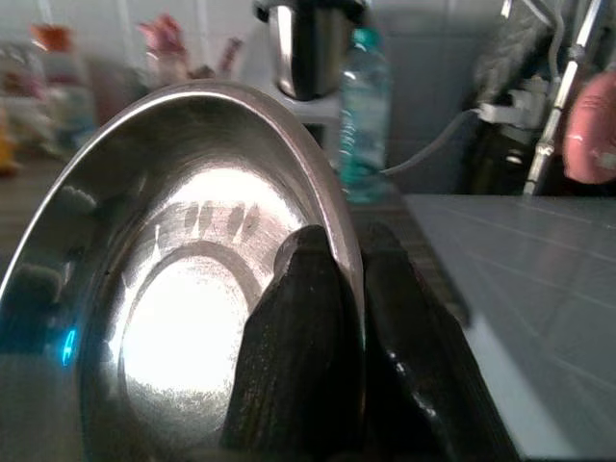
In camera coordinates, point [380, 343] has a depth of 2.4 inches.
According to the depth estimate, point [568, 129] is 20.3 inches from the camera.
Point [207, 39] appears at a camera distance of 32.1 inches.
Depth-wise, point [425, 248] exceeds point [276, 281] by 13.0 inches.
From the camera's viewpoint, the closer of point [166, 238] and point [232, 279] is point [232, 279].
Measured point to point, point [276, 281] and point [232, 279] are 2.8 inches apart.
